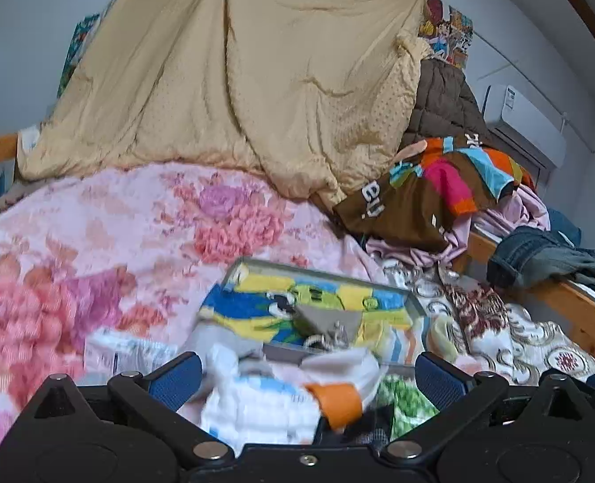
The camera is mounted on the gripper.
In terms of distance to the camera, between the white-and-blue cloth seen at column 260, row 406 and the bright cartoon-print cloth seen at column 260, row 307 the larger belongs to the bright cartoon-print cloth.
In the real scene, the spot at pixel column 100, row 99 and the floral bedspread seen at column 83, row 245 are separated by 28.0in, point to point.
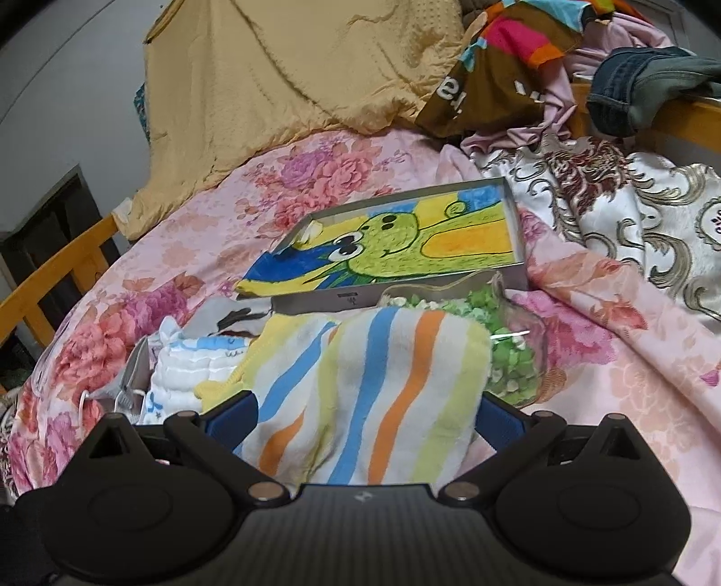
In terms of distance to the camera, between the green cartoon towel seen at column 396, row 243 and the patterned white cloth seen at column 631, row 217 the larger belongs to the green cartoon towel.
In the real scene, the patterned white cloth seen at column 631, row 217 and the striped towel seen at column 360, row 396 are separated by 11.4in, point to point.
